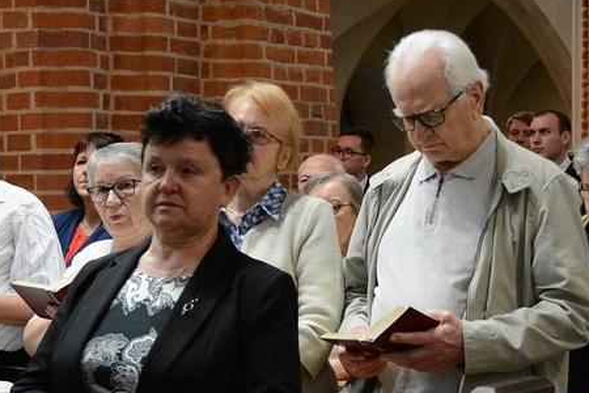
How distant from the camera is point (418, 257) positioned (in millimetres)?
3219

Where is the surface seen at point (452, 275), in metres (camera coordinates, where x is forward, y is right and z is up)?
(3.15, 0.40, -0.20)

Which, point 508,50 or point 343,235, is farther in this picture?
point 508,50

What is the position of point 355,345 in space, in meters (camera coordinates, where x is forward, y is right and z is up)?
(3.02, 0.15, -0.36)

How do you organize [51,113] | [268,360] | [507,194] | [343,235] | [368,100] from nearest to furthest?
1. [268,360]
2. [507,194]
3. [343,235]
4. [51,113]
5. [368,100]

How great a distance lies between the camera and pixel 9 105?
5975 mm

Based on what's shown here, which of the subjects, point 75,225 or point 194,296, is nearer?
point 194,296

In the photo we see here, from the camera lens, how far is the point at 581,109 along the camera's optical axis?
11919mm

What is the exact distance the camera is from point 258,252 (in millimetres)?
3584

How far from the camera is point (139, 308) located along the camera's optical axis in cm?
264

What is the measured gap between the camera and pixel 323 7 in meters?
6.75

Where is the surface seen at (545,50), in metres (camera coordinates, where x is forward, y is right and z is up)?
(13.44, 2.73, 1.59)

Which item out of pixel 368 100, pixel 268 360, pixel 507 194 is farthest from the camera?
pixel 368 100

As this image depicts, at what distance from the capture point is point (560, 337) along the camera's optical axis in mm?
3022

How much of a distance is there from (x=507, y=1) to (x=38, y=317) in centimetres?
1072

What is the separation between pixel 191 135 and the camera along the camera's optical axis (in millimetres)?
2658

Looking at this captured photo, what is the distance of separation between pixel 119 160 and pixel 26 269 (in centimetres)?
57

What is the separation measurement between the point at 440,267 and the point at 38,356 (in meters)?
1.04

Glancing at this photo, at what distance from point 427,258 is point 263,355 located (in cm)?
79

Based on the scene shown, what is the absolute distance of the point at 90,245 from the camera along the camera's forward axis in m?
4.25

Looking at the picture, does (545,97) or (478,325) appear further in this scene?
(545,97)

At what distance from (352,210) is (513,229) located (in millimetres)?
1901

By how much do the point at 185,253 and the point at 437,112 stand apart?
0.78m
